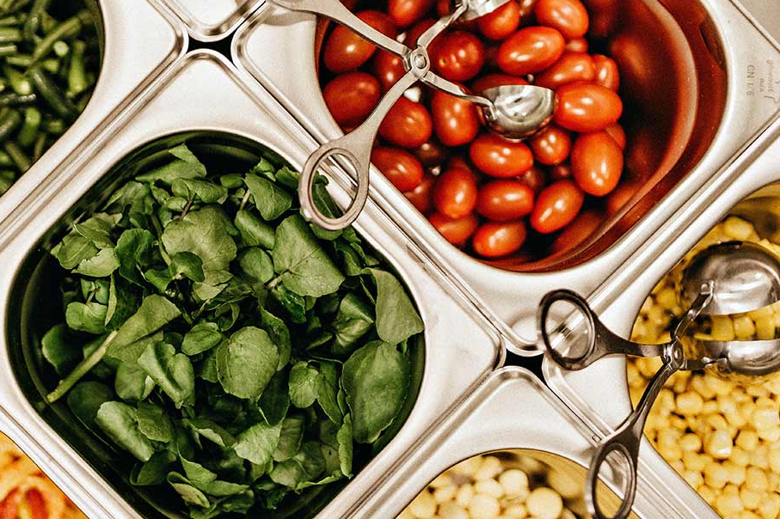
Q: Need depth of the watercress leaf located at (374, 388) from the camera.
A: 0.415 m from the camera.
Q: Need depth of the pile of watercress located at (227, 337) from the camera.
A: 0.411 m from the camera.
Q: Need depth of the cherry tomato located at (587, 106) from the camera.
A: 0.461 m from the camera.
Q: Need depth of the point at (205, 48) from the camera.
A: 0.430 m from the camera.
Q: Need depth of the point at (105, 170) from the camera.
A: 0.423 m from the camera.
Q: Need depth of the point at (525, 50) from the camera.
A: 0.462 m from the camera.
